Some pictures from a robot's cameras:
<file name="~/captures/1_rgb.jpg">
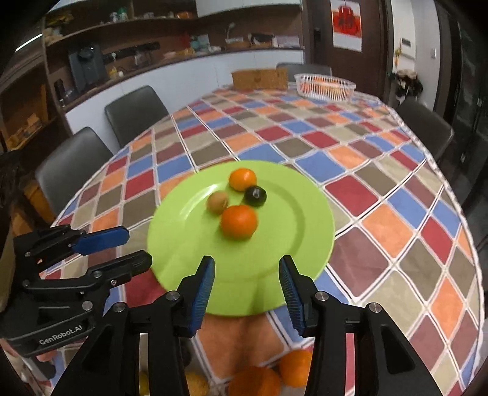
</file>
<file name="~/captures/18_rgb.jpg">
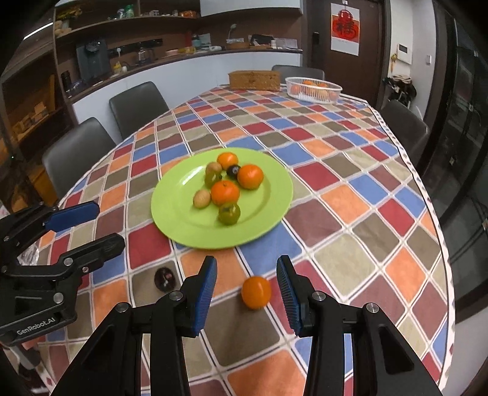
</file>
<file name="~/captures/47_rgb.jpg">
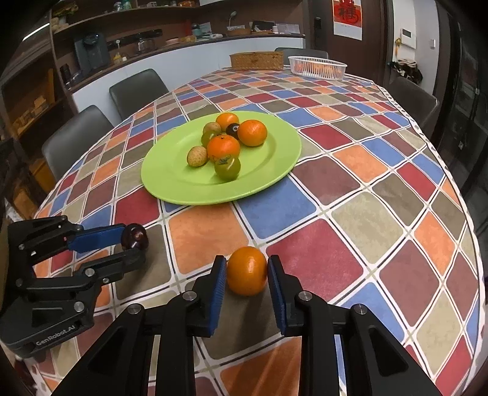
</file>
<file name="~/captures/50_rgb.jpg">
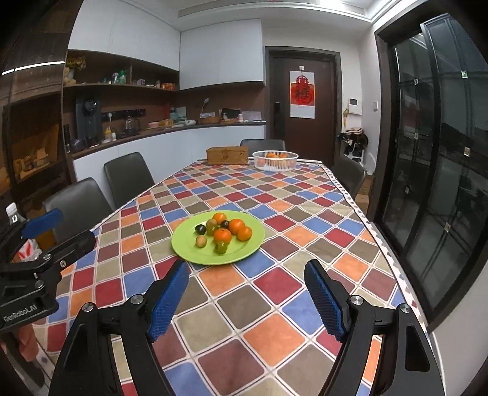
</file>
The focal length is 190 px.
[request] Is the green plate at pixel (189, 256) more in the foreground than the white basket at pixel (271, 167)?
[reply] Yes.
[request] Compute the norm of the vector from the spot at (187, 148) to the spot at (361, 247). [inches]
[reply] 80.5 inches.
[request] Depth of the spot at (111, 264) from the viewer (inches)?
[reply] 13.5 inches.
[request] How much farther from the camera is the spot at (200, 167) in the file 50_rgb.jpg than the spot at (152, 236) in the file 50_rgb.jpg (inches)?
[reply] 25.0 inches.
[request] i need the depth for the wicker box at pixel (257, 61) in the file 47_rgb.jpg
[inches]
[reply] 26.9 inches.
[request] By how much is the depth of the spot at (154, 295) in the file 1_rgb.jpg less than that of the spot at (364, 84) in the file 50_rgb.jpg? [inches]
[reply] 54.9 inches.
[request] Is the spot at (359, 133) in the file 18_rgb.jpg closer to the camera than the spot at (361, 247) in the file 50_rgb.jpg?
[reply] No.
